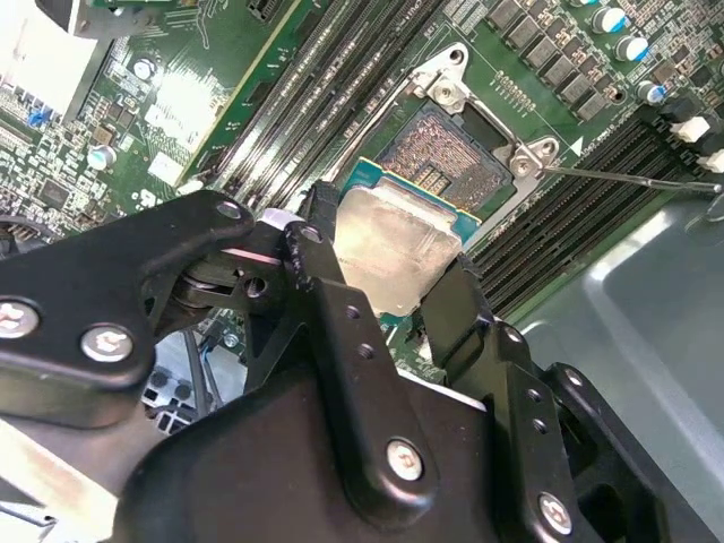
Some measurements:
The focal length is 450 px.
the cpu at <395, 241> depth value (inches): 6
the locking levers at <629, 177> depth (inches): 7
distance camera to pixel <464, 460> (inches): 3
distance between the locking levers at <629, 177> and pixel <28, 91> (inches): 10
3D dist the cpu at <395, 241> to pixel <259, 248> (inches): 2
